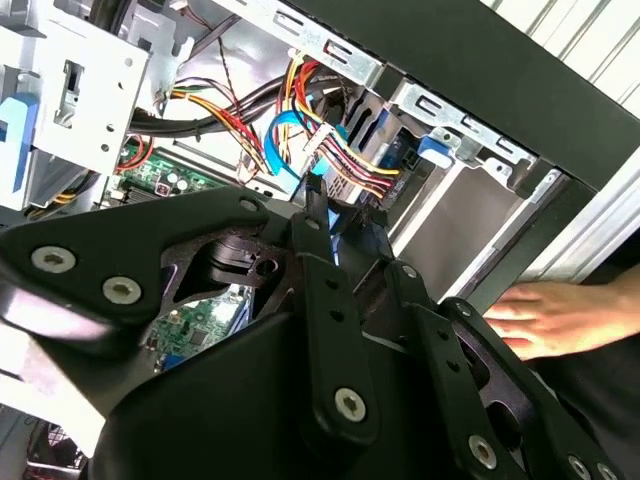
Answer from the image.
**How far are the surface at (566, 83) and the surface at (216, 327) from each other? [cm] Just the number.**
38.7

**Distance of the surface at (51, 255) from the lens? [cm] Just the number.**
6.5

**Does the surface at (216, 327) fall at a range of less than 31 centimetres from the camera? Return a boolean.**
False

